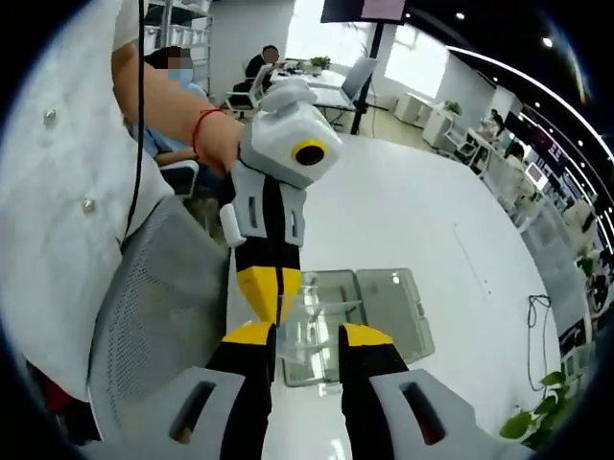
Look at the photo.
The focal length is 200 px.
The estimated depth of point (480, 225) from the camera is 20.7 in.
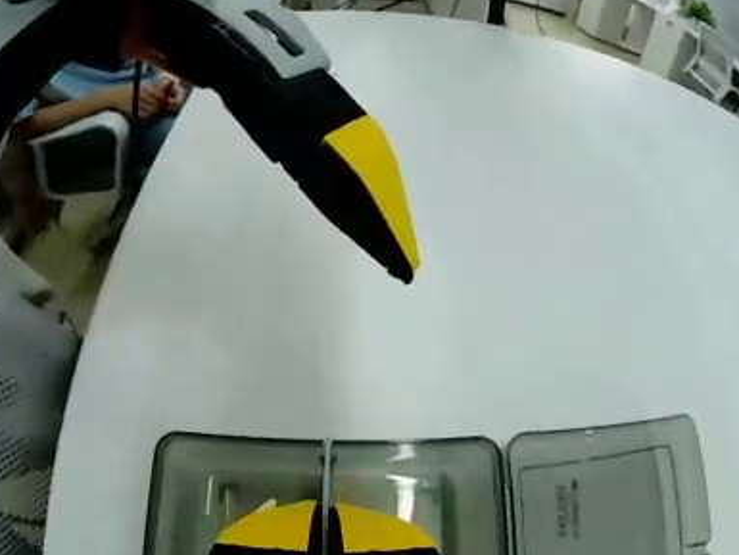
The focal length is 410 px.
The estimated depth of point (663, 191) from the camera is 12.3 in.
